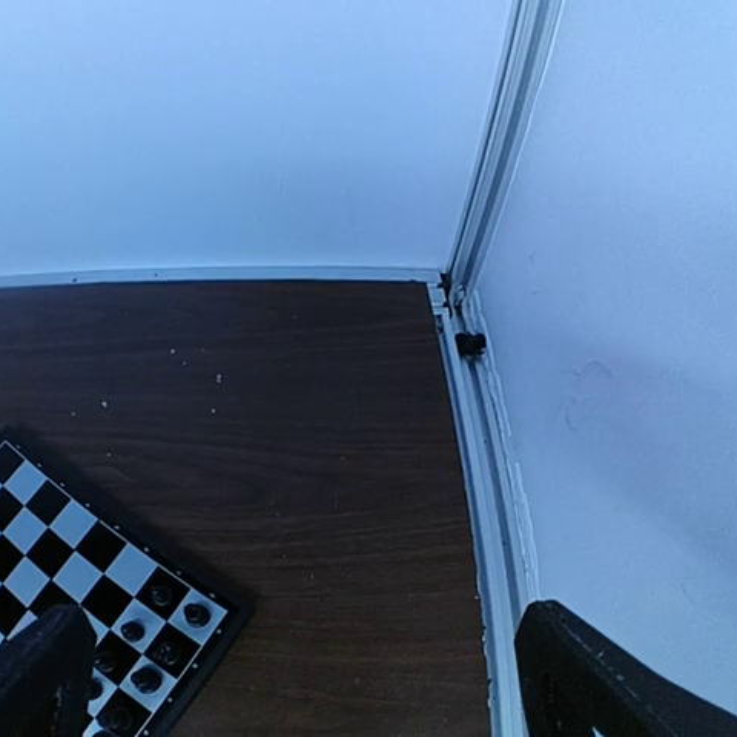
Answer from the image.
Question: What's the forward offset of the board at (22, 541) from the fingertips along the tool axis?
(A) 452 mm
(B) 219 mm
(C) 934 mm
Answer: B

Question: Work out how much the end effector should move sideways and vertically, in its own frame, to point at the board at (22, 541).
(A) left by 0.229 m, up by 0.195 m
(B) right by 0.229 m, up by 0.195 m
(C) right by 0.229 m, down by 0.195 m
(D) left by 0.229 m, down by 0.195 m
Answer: D

